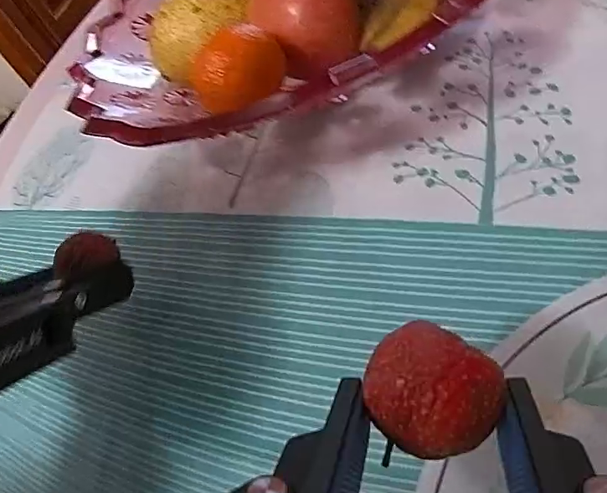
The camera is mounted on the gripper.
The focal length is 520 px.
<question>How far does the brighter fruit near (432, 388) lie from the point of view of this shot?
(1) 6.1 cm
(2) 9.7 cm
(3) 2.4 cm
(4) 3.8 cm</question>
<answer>(2) 9.7 cm</answer>
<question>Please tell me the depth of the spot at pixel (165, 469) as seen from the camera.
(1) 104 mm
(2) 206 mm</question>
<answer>(2) 206 mm</answer>
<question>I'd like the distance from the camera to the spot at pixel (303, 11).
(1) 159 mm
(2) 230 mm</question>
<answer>(2) 230 mm</answer>
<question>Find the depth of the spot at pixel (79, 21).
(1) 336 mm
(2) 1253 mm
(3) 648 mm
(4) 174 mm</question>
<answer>(2) 1253 mm</answer>
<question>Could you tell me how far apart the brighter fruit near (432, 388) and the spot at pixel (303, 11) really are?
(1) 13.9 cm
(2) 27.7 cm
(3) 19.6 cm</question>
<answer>(3) 19.6 cm</answer>
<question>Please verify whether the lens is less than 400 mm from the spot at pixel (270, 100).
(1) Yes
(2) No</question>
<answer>(1) Yes</answer>
